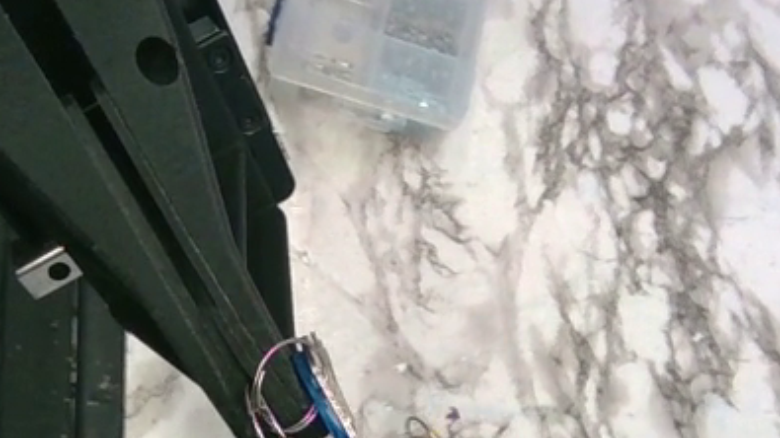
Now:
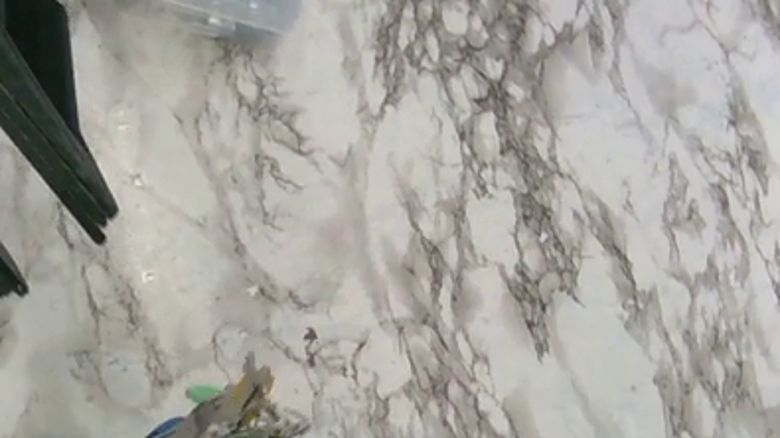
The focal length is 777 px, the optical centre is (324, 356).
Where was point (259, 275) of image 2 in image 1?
[409, 353]
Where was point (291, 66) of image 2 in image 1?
[455, 159]
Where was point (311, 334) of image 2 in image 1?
[453, 414]
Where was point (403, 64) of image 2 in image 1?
[564, 161]
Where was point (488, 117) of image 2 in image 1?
[647, 215]
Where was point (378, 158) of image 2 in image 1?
[532, 250]
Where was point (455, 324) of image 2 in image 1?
[598, 417]
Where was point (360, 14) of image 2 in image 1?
[525, 113]
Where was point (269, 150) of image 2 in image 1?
[428, 237]
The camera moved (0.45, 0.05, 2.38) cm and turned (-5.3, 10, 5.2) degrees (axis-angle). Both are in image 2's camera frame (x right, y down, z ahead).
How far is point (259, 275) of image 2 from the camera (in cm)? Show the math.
In image 1: (409, 353)
Lens distortion: small
Without the rotation = (409, 353) rotated by (5.3, -10, -5.2) degrees = (269, 279)
Parallax in x = 269 - 259 = 10 px
Pixels from centre = 269 - 324 = -55 px
Depth = (focal length * move right - pixels from centre * move ahead) / parallax = (777 * 0.45 - (-55) * 2.38) / 10 = (349.65 - (-130.9)) / 10 = 480.55 / 10 = 48.1 cm
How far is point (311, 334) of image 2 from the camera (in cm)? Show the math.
In image 1: (453, 414)
Lens distortion: small
Without the rotation = (453, 414) rotated by (5.3, -10, -5.2) degrees = (318, 336)
Parallax in x = 318 - 311 = 7 px, too small to triangulate
Estimated depth: about 49.4 cm
